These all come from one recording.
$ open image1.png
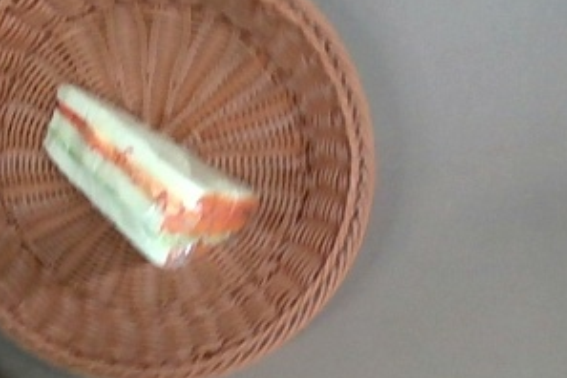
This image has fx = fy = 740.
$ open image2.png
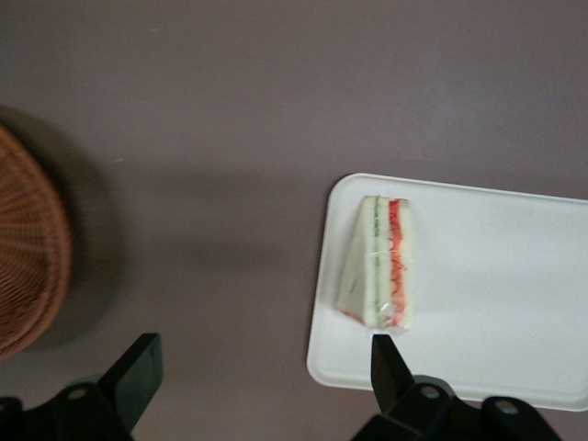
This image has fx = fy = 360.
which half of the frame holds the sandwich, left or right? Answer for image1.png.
left
